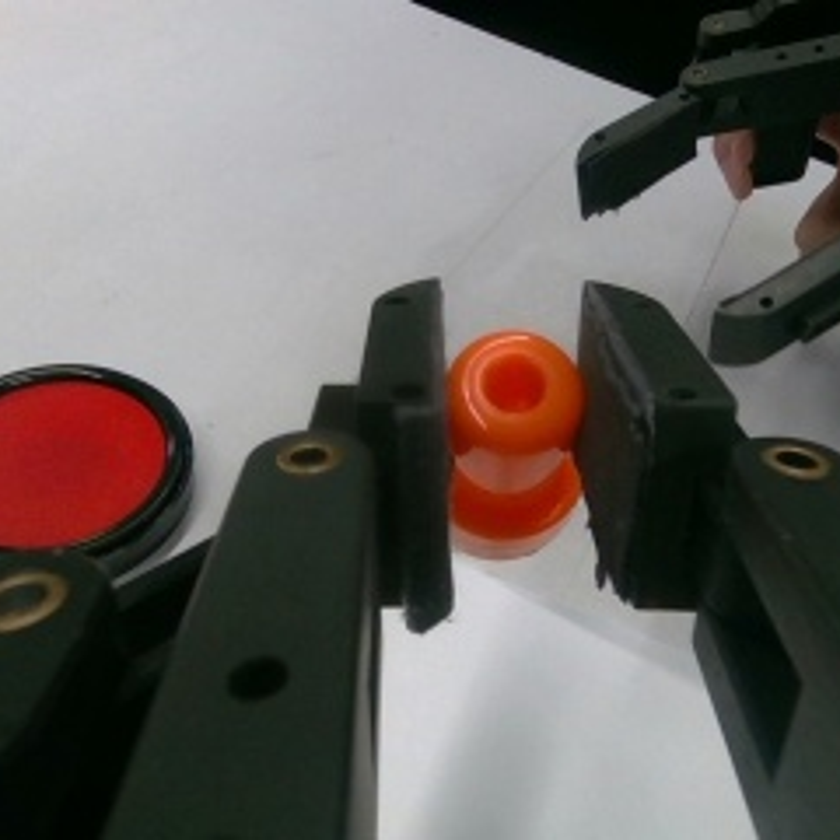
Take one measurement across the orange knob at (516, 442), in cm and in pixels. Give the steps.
Actual span: about 3.3 cm
Endpoints: (516, 334), (516, 554)
Apparent span = 554 - 334 = 220 px
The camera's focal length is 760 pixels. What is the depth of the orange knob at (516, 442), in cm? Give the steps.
Distance from the camera = focal length * actual span / apparent span = 760 * 3.3 / 220 = 11.4 cm
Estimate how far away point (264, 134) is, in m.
0.345
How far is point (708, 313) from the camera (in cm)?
32.1
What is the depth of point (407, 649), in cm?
19.6
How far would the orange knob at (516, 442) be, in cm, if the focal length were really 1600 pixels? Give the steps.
Distance from the camera = focal length * actual span / apparent span = 1600 * 3.3 / 220 = 24.0 cm
